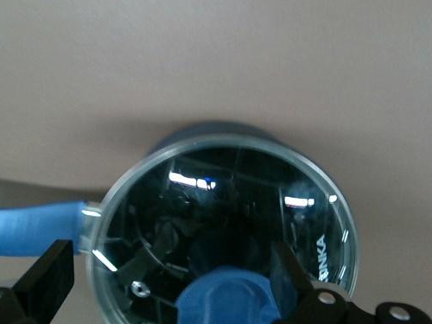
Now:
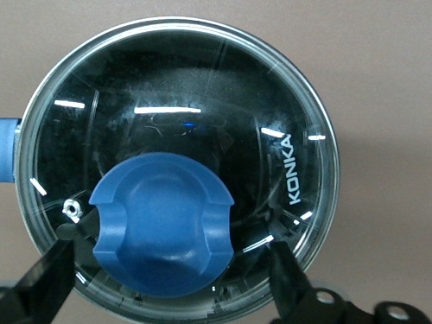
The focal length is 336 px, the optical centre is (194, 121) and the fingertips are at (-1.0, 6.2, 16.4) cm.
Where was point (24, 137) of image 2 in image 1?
[100, 228]
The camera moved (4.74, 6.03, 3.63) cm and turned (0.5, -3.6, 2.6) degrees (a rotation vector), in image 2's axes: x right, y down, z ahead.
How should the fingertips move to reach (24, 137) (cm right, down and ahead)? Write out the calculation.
In image 1: (100, 228)
Lens distortion: small
With the camera's turn undone = (100, 228) rotated by (-0.5, 3.6, -2.6) degrees = (127, 233)
Parallax in x = 127 - 24 = 103 px
Pixels from centre = 127 - 194 = -67 px
Depth = (focal length * move right - pixels from centre * move ahead) / parallax = (336 * 4.74 - (-67) * 3.63) / 103 = (1592.64 - (-243.21)) / 103 = 1835.85 / 103 = 17.8 cm
Right of the camera = (x - centre x) * depth / focal length = (24 - 194) * 17.8 / 336 = -9.0 cm
Down from the camera = (y - centre y) * depth / focal length = (137 - 121) * 17.8 / 336 = 0.8 cm
From the fingertips = (right, down, depth) - fingertips = (-9.0, 0.8, 17.8) - (-1.0, 6.2, 16.4) = (-8.0, -5.4, 1.4) cm
Between the fingers? no
